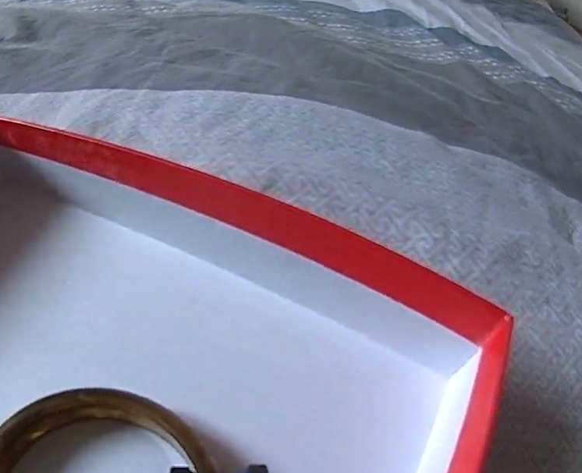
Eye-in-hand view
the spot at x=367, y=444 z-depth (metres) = 0.130
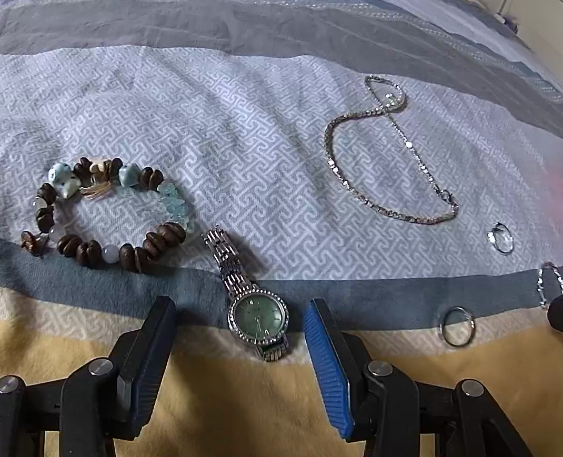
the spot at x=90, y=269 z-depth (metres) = 0.112
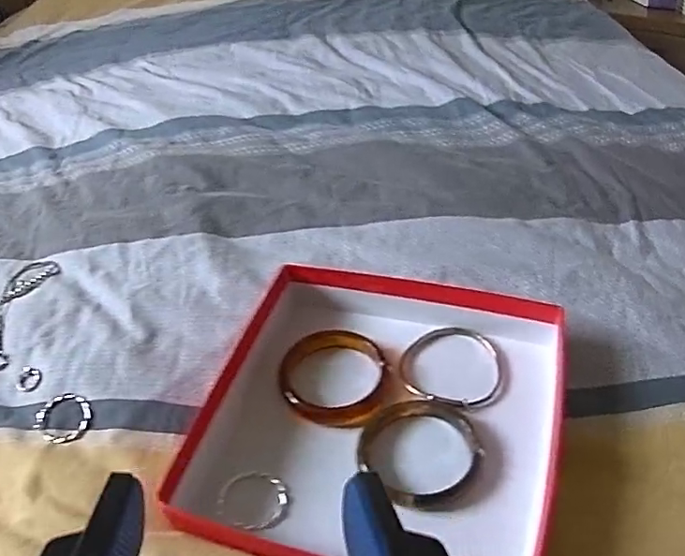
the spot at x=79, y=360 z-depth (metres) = 0.393
